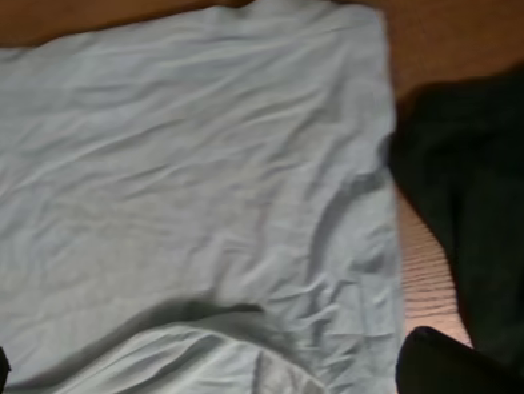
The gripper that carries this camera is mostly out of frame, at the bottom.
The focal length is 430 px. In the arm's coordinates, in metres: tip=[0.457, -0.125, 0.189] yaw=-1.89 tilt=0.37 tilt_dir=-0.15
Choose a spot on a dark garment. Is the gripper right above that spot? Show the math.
Dark garment: pixel (510, 164)
Where the gripper would land: (219, 262)
Error right in the picture ≈ 0.174 m
Error up in the picture ≈ 0.064 m
Picture right, in the arm's axes = (cos(yaw), sin(yaw)) = (cos(-1.89), sin(-1.89)) = (-0.314, -0.949)
Picture up, in the arm's axes = (-sin(yaw), cos(yaw)) = (0.949, -0.314)
Move = error right × picture right + error up × picture up = 0.174 × (-0.314, -0.949) + 0.064 × (0.949, -0.314) = (0.006, -0.185) m
Target = tip + move = (0.457, -0.125) + (0.006, -0.185) = (0.463, -0.310) m
Length of the move = √(0.006² + (-0.185)²) = 0.185 m
Lined up (within 0.02 m)? 0.185 ≥ 0.02, so no
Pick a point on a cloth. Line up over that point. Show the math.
Cloth: pixel (62, 184)
Where the gripper would land: (219, 262)
Error right in the picture ≈ -0.106 m
Error up in the picture ≈ 0.051 m
Picture right, in the arm's axes = (cos(yaw), sin(yaw)) = (cos(-1.89), sin(-1.89)) = (-0.314, -0.949)
Picture up, in the arm's axes = (-sin(yaw), cos(yaw)) = (0.949, -0.314)
Move = error right × picture right + error up × picture up = -0.106 × (-0.314, -0.949) + 0.051 × (0.949, -0.314) = (0.082, 0.085) m
Target = tip + move = (0.457, -0.125) + (0.082, 0.085) = (0.539, -0.040) m
Length of the move = √(0.082² + 0.085²) = 0.118 m
Lined up already (within 0.02 m)? 0.118 ≥ 0.02, so no
